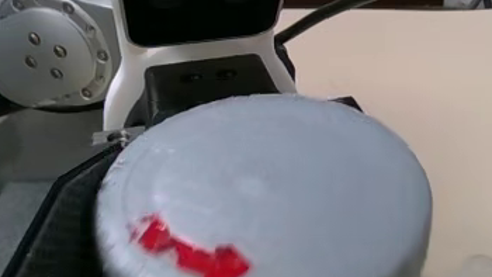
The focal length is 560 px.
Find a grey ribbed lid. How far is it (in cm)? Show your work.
Pixel: (293, 180)
Opposite edges: (97, 228), (429, 228)
Size in pixels = 429 - 97 = 332 px
True size ≈ 4.4 cm
Depth = focal length * true size / size in pixels = 560 * 4.4 / 332 = 7.4 cm
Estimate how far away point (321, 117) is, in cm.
8.7
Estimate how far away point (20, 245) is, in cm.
6.4
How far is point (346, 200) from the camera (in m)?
0.074
